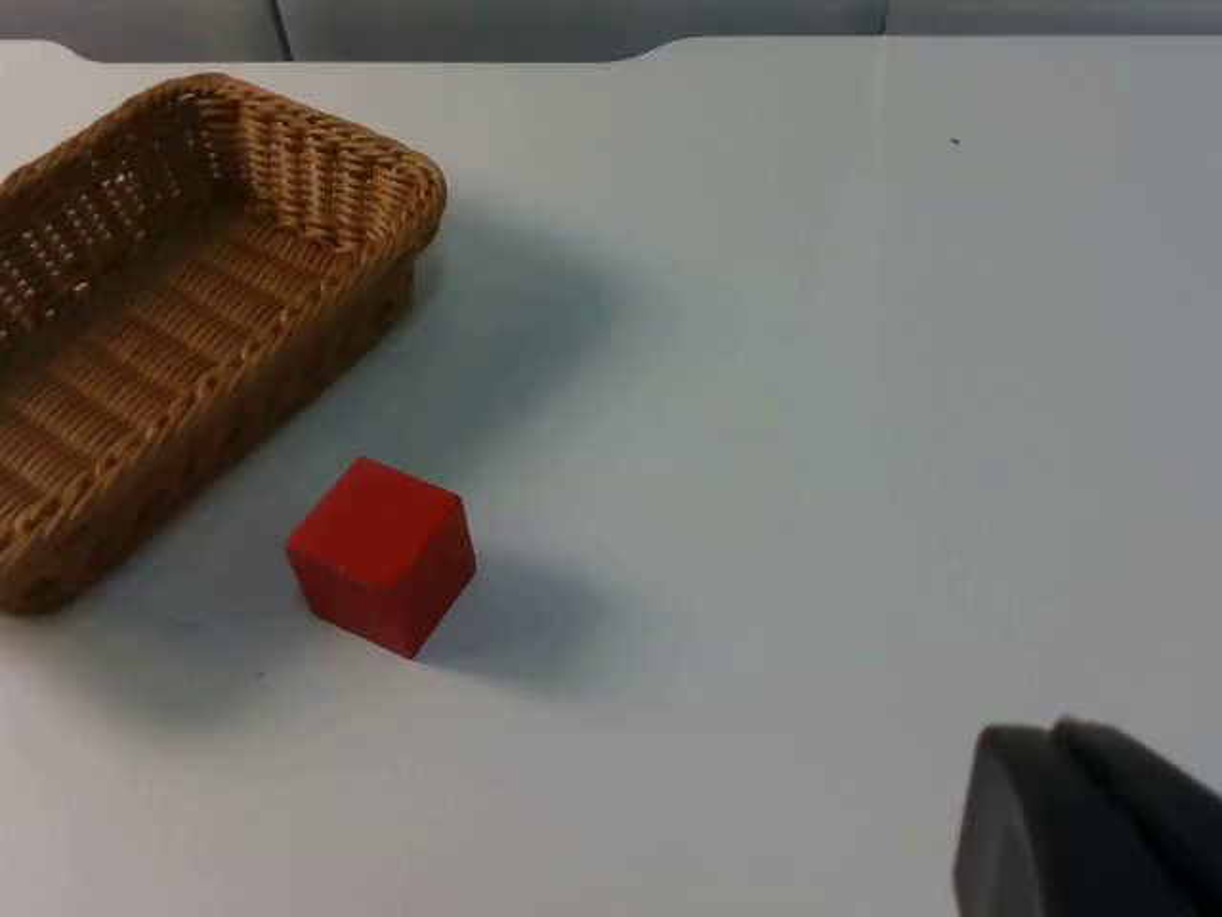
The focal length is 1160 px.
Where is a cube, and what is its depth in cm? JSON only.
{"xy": [384, 554], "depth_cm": 43.6}
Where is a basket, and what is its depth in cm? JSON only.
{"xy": [251, 98], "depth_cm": 60.8}
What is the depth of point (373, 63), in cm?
75.9
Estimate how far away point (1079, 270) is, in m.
0.605
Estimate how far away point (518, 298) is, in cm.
60.8
